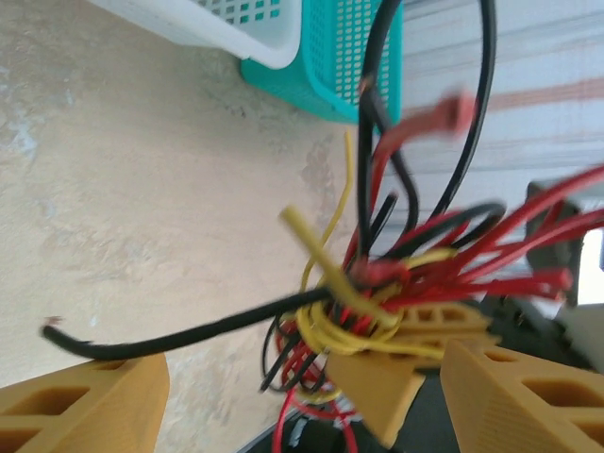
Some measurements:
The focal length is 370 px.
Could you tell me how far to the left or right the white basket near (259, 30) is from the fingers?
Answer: Left by 3.5 cm.
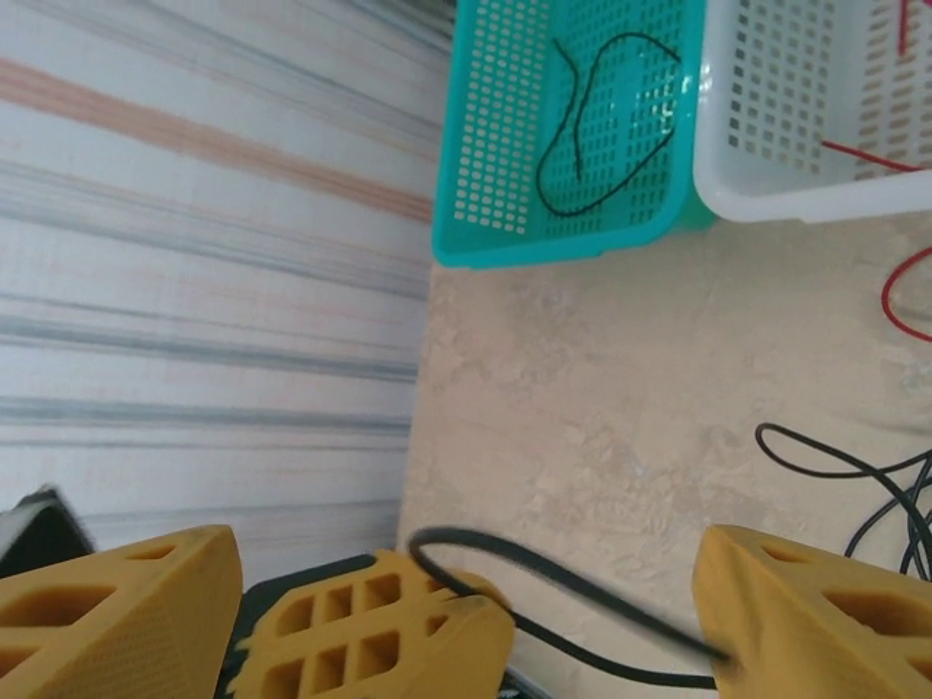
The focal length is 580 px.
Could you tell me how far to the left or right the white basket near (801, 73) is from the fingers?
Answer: Right by 20.6 cm.
